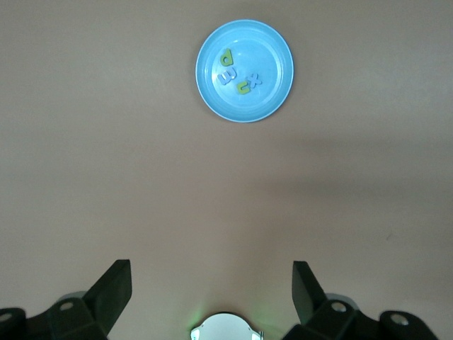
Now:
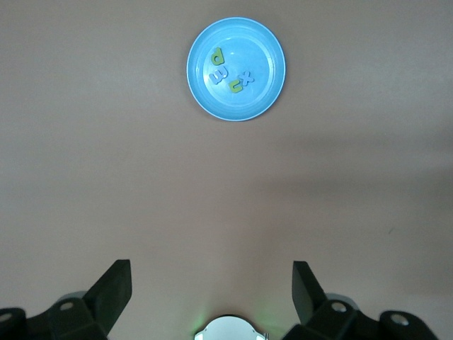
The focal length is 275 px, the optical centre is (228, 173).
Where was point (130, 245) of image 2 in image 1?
[132, 240]
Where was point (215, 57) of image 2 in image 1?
[224, 58]
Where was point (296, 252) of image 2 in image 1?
[296, 252]
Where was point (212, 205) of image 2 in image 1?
[215, 203]
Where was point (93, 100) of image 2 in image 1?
[101, 95]
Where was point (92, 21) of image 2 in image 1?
[103, 17]
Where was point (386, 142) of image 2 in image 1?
[389, 149]
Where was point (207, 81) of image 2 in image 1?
[215, 82]
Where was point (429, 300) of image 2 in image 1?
[422, 306]
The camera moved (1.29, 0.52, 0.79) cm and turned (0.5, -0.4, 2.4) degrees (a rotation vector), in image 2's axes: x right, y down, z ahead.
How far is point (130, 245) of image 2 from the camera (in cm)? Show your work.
In image 1: (132, 240)
Lens distortion: small
Without the rotation = (132, 240) rotated by (-0.5, 0.4, -2.4) degrees = (137, 246)
Shift in x = 137 - 130 = 7 px, too small to triangulate
Depth ≈ 68.0 cm
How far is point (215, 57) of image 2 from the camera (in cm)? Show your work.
In image 1: (224, 58)
Lens distortion: small
Without the rotation = (224, 58) rotated by (-0.5, 0.4, -2.4) degrees = (221, 61)
Shift in x = 221 - 215 = 6 px, too small to triangulate
Depth ≈ 56.4 cm
